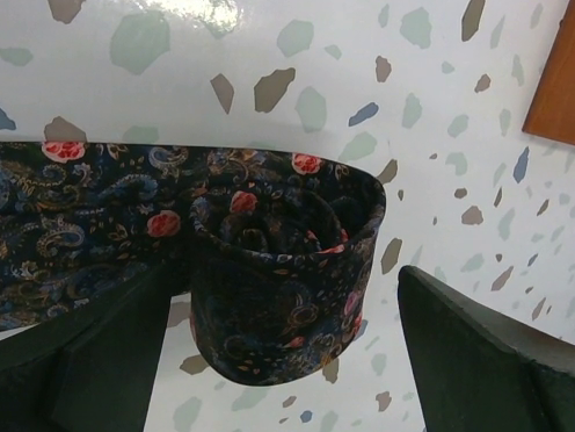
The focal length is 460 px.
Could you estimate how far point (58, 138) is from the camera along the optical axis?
0.458 feet

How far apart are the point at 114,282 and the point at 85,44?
76mm

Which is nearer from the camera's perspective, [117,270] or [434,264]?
[117,270]

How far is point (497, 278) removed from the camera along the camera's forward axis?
30.4 cm

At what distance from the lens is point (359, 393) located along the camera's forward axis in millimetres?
272

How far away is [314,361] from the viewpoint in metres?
0.151

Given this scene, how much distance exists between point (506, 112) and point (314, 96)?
12.4 cm

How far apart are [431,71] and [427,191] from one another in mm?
60

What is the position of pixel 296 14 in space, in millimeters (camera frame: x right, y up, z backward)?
(3, 72, -164)

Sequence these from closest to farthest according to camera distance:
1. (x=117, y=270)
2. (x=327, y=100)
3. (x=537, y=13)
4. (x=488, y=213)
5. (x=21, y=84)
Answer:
(x=21, y=84), (x=117, y=270), (x=327, y=100), (x=537, y=13), (x=488, y=213)

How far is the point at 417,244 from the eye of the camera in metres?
0.247

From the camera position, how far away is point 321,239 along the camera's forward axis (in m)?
0.166

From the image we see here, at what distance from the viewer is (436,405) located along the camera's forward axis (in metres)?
0.111

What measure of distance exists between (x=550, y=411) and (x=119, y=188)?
0.427 ft

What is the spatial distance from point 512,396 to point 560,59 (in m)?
0.227

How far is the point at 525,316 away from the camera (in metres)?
0.348

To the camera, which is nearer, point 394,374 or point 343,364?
point 343,364

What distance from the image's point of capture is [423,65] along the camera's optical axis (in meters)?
0.203

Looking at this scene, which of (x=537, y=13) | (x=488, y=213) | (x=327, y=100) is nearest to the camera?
(x=327, y=100)

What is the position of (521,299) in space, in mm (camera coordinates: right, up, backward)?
(172, -61, -334)

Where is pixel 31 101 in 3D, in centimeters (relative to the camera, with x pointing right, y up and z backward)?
(-7.4, 3.3, -13.2)

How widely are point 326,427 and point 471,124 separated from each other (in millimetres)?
190

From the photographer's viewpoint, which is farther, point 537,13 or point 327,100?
point 537,13
